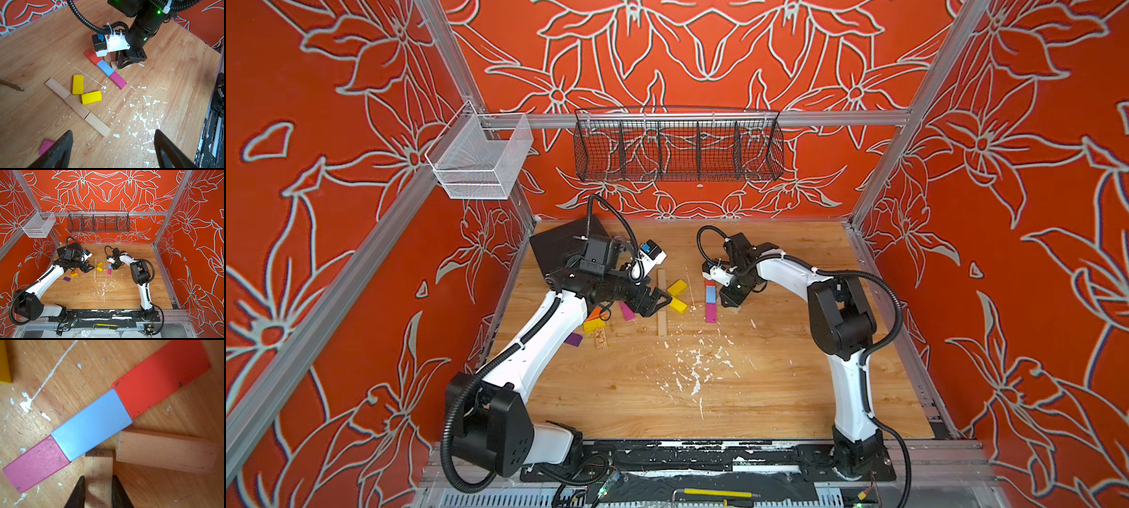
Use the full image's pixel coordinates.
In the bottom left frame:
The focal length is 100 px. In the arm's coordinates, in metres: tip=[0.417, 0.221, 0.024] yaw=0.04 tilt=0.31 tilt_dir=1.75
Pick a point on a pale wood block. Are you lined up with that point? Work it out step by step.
Pale wood block: pixel (99, 465)
Going straight down, the gripper lands at: (99, 481)
Error right in the image ≈ 0.001 m
Error up in the image ≈ 0.020 m
Image right, in the arm's axes = (cos(yaw), sin(yaw)) = (cos(0.04), sin(0.04)) = (0.999, 0.040)
Image up, in the arm's axes = (-sin(yaw), cos(yaw)) = (-0.040, 0.999)
Move = error right × image right + error up × image up = 0.001 × (0.999, 0.040) + 0.020 × (-0.040, 0.999) = (0.000, 0.020) m
Goal = tip + move = (0.417, 0.221) + (0.000, 0.020) = (0.417, 0.241) m
Distance to move = √(0.000² + 0.020²) = 0.02000 m
Lined up (within 0.02 m)? 0.02000 ≥ 0.02, so no
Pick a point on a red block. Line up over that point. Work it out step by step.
Red block: pixel (159, 376)
Going straight down, the gripper lands at: (99, 481)
Error right in the image ≈ 0.042 m
Error up in the image ≈ 0.085 m
Image right, in the arm's axes = (cos(yaw), sin(yaw)) = (cos(0.04), sin(0.04)) = (0.999, 0.040)
Image up, in the arm's axes = (-sin(yaw), cos(yaw)) = (-0.040, 0.999)
Move = error right × image right + error up × image up = 0.042 × (0.999, 0.040) + 0.085 × (-0.040, 0.999) = (0.039, 0.087) m
Goal = tip + move = (0.417, 0.221) + (0.039, 0.087) = (0.456, 0.308) m
Distance to move = √(0.039² + 0.087²) = 0.095 m
Already lined up (within 0.02 m)? 0.095 ≥ 0.02, so no
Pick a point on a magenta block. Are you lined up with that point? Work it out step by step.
Magenta block: pixel (34, 462)
Going straight down, the gripper lands at: (99, 481)
Error right in the image ≈ -0.056 m
Error up in the image ≈ 0.020 m
Image right, in the arm's axes = (cos(yaw), sin(yaw)) = (cos(0.04), sin(0.04)) = (0.999, 0.040)
Image up, in the arm's axes = (-sin(yaw), cos(yaw)) = (-0.040, 0.999)
Move = error right × image right + error up × image up = -0.056 × (0.999, 0.040) + 0.020 × (-0.040, 0.999) = (-0.057, 0.018) m
Goal = tip + move = (0.417, 0.221) + (-0.057, 0.018) = (0.360, 0.239) m
Distance to move = √((-0.057)² + 0.018²) = 0.060 m
Lined up (within 0.02 m)? 0.060 ≥ 0.02, so no
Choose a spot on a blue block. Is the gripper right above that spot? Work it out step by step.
Blue block: pixel (91, 424)
Going straight down, the gripper lands at: (99, 481)
Error right in the image ≈ -0.006 m
Error up in the image ≈ 0.053 m
Image right, in the arm's axes = (cos(yaw), sin(yaw)) = (cos(0.04), sin(0.04)) = (0.999, 0.040)
Image up, in the arm's axes = (-sin(yaw), cos(yaw)) = (-0.040, 0.999)
Move = error right × image right + error up × image up = -0.006 × (0.999, 0.040) + 0.053 × (-0.040, 0.999) = (-0.008, 0.053) m
Goal = tip + move = (0.417, 0.221) + (-0.008, 0.053) = (0.409, 0.274) m
Distance to move = √((-0.008)² + 0.053²) = 0.054 m
Lined up (within 0.02 m)? 0.054 ≥ 0.02, so no
